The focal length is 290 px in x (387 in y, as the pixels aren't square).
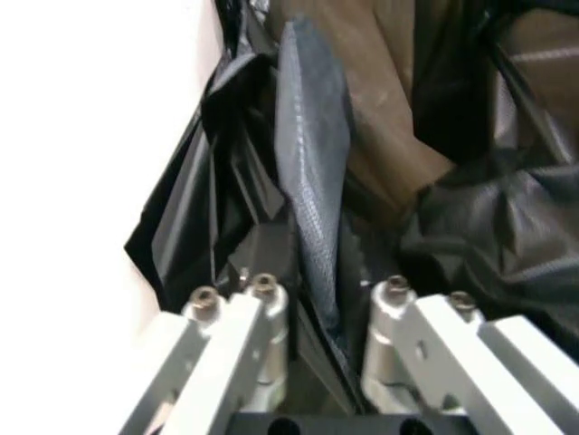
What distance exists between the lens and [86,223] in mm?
202

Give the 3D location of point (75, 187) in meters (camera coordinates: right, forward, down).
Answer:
(-0.146, 0.198, -0.017)

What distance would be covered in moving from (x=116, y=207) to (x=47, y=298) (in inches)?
2.36

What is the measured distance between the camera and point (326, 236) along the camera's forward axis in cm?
11.8

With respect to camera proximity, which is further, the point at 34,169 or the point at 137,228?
the point at 137,228

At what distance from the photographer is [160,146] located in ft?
0.774

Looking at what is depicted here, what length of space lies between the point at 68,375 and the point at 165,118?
6.11 inches

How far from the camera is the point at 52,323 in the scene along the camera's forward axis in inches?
7.49

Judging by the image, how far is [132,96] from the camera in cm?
22.1

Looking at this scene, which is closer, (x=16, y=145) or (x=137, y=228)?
(x=16, y=145)

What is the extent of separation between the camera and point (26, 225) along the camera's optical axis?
181 mm

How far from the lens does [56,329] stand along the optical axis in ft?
0.629

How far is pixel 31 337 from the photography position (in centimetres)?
18.3

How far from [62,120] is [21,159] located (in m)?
0.030

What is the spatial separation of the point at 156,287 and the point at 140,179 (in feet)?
0.210

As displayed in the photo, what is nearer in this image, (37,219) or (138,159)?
(37,219)

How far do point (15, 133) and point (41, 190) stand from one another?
0.093ft

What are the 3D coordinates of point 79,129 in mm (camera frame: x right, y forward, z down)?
(-144, 199, -47)

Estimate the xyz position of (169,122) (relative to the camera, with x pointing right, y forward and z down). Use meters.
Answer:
(-0.098, 0.240, -0.061)

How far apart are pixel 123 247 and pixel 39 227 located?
0.050 meters

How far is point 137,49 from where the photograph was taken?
224 millimetres
